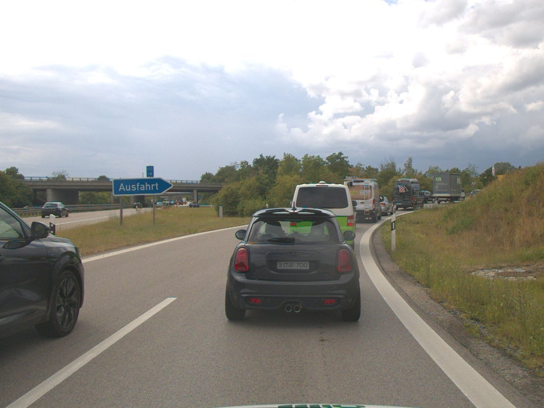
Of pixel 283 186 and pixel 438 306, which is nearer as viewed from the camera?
pixel 438 306

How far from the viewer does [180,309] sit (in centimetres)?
793

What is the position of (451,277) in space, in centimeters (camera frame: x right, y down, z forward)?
(316, 124, 958)

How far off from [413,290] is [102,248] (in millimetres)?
9788

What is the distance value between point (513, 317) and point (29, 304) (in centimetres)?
578

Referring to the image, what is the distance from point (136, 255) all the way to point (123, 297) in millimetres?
6299

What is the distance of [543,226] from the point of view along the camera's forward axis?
1509 cm

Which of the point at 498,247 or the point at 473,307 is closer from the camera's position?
the point at 473,307

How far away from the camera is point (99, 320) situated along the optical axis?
7.19 metres

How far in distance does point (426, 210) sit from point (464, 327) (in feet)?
140

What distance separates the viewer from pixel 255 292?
21.8 ft

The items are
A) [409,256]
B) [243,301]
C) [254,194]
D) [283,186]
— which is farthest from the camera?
[254,194]

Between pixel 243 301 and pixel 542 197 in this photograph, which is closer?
pixel 243 301

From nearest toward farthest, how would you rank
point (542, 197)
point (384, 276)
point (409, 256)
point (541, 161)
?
point (384, 276) < point (409, 256) < point (542, 197) < point (541, 161)

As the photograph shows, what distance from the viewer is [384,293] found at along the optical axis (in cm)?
907

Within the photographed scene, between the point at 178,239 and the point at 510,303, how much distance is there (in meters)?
14.8

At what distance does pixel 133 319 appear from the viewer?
7219 millimetres

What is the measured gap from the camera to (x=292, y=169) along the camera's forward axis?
78330 mm

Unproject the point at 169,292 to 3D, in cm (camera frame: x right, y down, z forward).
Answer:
(-169, 139, 911)

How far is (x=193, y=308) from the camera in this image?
780 centimetres

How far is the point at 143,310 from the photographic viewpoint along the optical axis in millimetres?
7790

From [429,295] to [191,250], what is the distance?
28.8ft

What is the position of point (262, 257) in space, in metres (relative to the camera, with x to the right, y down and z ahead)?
(-0.12, 0.62, 6.71)
